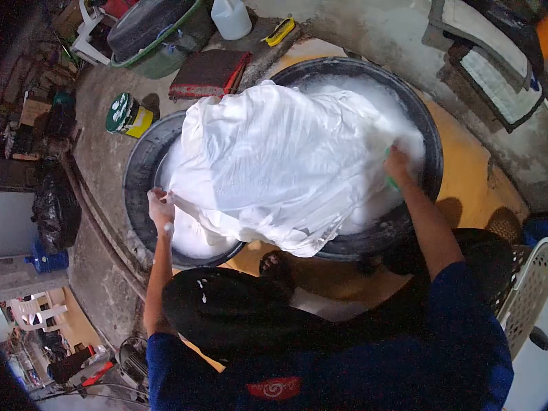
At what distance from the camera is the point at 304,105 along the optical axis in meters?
0.484

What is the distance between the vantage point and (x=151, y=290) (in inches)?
13.82

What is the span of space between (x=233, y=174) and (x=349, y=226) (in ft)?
1.126

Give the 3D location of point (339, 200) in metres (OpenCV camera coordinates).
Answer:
(0.165, -0.014, 0.515)

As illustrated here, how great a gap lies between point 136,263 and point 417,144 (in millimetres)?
1166

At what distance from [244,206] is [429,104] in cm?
81.6

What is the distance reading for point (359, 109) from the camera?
1.749 ft

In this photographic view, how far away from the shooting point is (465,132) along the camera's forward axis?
55.4 centimetres

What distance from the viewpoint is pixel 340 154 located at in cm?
52.4

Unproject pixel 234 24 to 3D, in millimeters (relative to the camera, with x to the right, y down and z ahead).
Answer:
(-194, -782, 646)

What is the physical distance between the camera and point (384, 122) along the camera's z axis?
0.520 metres

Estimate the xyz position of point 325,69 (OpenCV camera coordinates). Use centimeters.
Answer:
(13.5, -37.4, 47.8)

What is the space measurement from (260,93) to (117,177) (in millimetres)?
822

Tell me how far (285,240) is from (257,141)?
234mm

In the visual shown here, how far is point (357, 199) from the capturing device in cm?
53.0

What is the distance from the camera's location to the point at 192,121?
0.545 meters

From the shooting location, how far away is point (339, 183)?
1.713ft

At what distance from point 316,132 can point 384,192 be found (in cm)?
25.4
